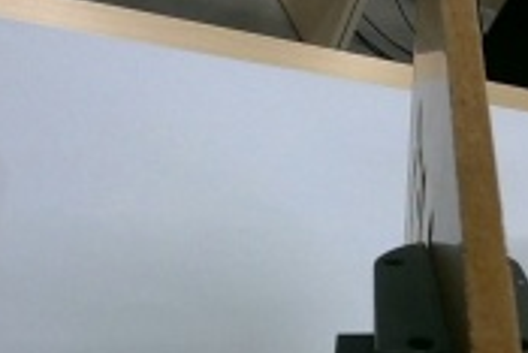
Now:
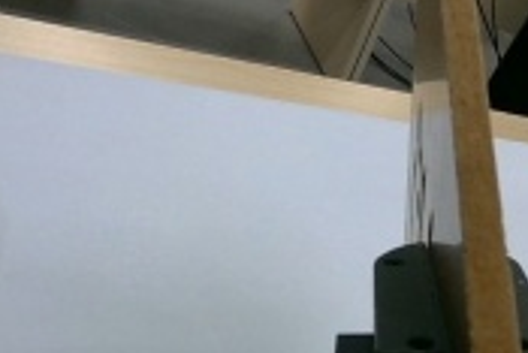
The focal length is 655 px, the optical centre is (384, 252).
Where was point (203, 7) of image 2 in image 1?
out of view
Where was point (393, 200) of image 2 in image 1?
[375, 158]
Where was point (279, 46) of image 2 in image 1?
[263, 24]
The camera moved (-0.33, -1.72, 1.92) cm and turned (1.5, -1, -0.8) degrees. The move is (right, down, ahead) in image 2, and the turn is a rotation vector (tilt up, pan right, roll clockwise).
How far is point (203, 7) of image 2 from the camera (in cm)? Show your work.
Match in image 1: out of view, so can't triangulate
Depth ≈ 202.2 cm
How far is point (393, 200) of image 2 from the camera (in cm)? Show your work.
Match in image 1: (375, 158)
Lens distortion: small
Without the rotation = (375, 158) rotated by (-1.5, 1, 0.8) degrees = (388, 175)
Disparity in y = 175 − 200 = -25 px
Pixels from centre = 175 − 252 = -77 px
Depth = (focal length × move down − pixels from centre × move ahead) / disparity = (655 × (-1.72) − (-77) × 1.92) / (-25) = (-1126.6 − (-147.84)) / (-25) = -978.76 / (-25) = 39.2 cm
